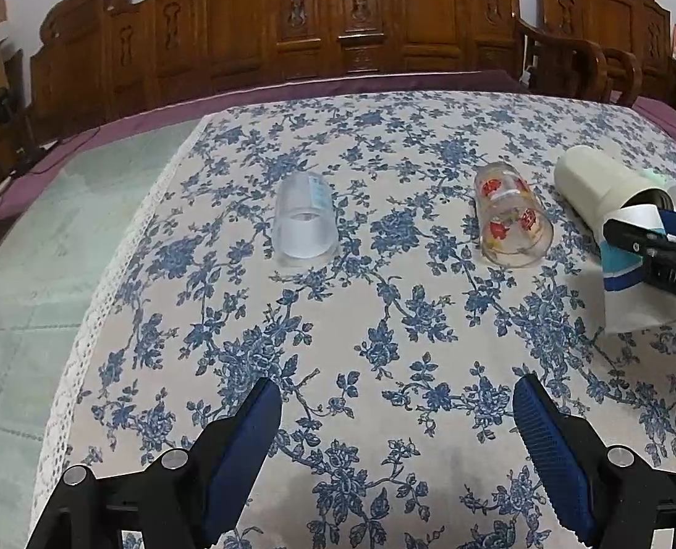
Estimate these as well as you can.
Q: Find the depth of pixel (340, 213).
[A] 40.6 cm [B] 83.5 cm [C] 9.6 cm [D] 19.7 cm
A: A
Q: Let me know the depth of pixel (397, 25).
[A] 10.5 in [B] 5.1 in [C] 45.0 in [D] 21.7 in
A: C
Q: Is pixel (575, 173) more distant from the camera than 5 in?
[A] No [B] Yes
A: B
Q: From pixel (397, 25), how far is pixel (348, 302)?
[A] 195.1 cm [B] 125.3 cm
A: B
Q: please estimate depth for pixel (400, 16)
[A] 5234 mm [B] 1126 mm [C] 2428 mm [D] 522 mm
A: B
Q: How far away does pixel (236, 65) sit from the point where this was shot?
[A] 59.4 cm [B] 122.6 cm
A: B
